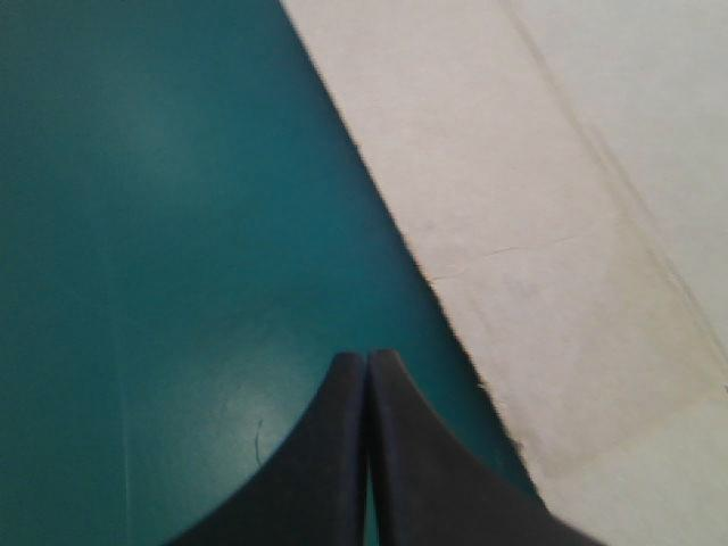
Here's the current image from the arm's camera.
### How far is pixel (x=165, y=82) from me, looking through this camera? Use millimetres.
314 millimetres

### What distance separates pixel (x=24, y=272) from the camera? Use millimetres.
316 millimetres

### Range to pixel (x=151, y=52)? Use millimetres.
318 millimetres

### What's the range from the camera to pixel (x=713, y=57)? Use millimetres.
260 millimetres

### Is pixel (x=669, y=248) at less than 600 millimetres from the camera?
Yes

### How far is pixel (x=403, y=296) from where the picture was taken? Use millimetres.
275 millimetres

### Less than 100 millimetres from the camera: is that where pixel (x=212, y=245) is?
No

### Next, the distance between pixel (x=24, y=272) and pixel (x=165, y=82). Use millimetres.
132 millimetres

